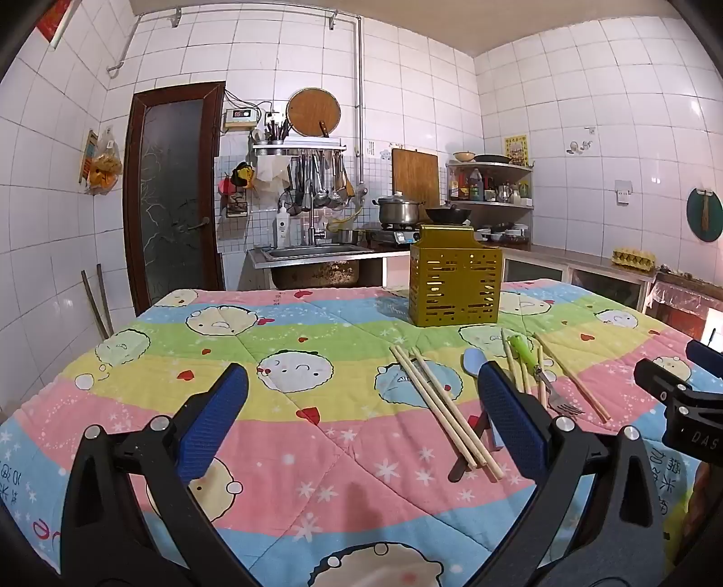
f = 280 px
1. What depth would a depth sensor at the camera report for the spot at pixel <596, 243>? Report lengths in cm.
Along the camera's viewing axis, the spot at pixel <596, 243> is 148 centimetres out.
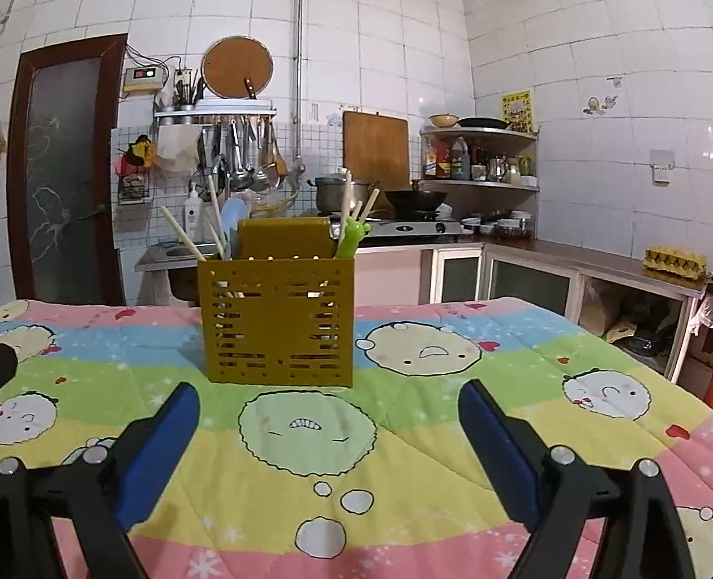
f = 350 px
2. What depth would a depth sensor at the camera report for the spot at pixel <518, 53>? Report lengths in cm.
Along the camera's viewing axis, the spot at pixel <518, 53> is 174 centimetres out.
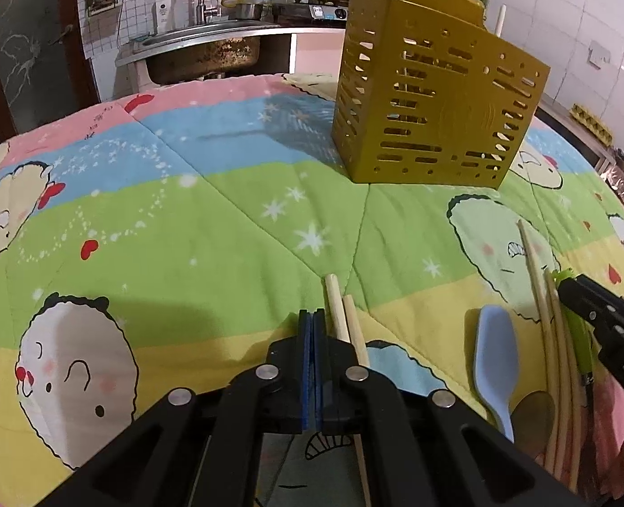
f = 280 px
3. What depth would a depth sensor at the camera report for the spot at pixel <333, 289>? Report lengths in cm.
Along the camera's viewing axis, the spot at pixel <333, 289> is 14 centimetres out.
